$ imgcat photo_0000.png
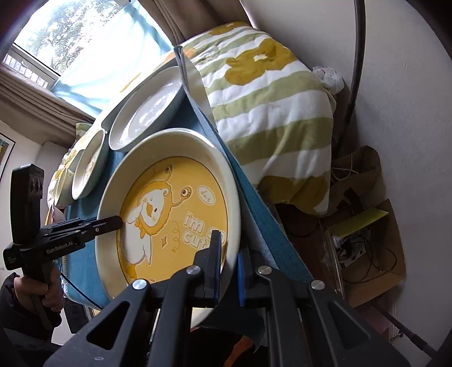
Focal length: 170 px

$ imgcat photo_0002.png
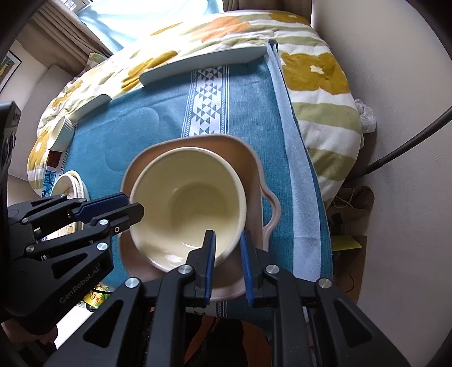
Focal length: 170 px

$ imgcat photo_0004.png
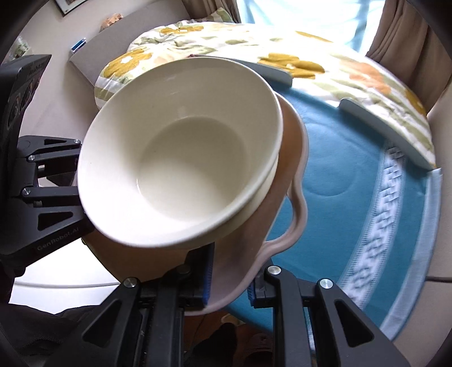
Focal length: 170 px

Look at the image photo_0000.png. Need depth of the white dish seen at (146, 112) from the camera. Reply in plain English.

Roughly 23.7 centimeters from the viewpoint.

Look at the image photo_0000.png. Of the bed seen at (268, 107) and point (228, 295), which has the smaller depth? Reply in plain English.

Point (228, 295) is closer to the camera.

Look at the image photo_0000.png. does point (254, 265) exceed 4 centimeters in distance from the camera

Yes

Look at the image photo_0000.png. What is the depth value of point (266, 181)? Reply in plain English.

That's 40.9 centimeters.

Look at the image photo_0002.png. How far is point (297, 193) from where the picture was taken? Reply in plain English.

Point (297, 193) sits about 16.3 centimeters away.

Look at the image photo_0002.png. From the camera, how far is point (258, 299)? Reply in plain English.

Roughly 6.2 centimeters.

